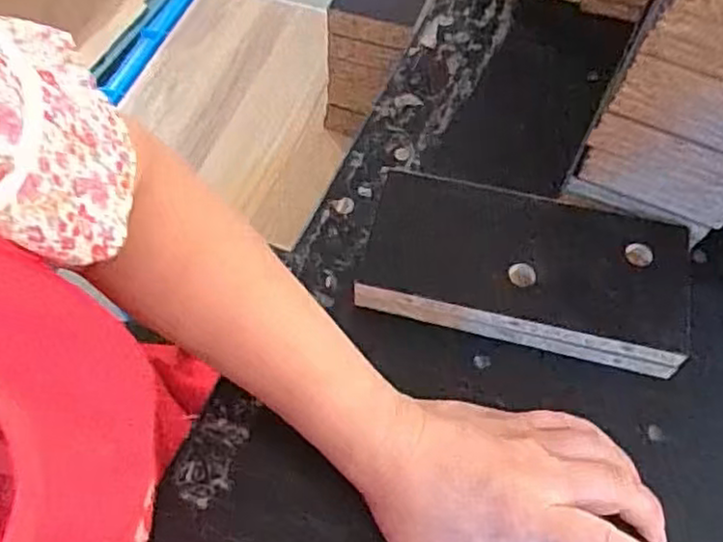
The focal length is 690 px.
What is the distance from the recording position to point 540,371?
422 mm

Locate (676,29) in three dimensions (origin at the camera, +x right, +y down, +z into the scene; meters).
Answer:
(0.153, -0.118, 0.347)

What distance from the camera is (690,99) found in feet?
1.24

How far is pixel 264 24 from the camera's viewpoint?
93.4 cm

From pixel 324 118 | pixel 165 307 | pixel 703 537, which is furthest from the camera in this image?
pixel 324 118

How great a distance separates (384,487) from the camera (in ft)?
1.14

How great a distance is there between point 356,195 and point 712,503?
28.3 centimetres

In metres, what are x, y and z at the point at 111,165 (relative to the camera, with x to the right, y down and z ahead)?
(-0.113, -0.048, 0.308)

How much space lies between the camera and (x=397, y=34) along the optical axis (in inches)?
27.19

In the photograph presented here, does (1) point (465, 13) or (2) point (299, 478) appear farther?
(1) point (465, 13)

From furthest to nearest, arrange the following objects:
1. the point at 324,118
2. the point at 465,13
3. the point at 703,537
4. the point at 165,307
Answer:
the point at 324,118
the point at 465,13
the point at 703,537
the point at 165,307

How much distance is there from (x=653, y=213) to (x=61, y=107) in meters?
0.35

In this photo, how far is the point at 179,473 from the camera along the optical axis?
38.6cm

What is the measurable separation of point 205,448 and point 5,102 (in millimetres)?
225

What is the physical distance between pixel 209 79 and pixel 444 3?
0.41 meters

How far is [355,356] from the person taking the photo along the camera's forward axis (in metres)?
0.38

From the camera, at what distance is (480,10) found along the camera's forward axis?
23.02 inches

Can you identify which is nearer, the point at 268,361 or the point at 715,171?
the point at 268,361

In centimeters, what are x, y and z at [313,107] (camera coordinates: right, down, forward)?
(-6.0, -20.2, 85.1)

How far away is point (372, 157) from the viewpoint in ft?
1.65

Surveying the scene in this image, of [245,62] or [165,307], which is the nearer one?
[165,307]

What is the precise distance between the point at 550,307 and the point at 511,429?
0.08 metres

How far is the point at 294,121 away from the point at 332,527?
574mm
